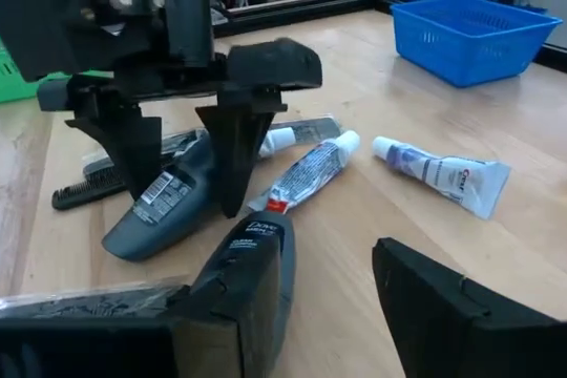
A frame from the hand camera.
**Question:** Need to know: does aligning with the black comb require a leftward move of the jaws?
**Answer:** Yes.

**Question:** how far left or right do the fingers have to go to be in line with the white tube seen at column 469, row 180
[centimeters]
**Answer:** 10.2 centimeters to the right.

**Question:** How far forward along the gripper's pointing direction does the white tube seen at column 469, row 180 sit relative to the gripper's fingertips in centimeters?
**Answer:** 11.1 centimeters.

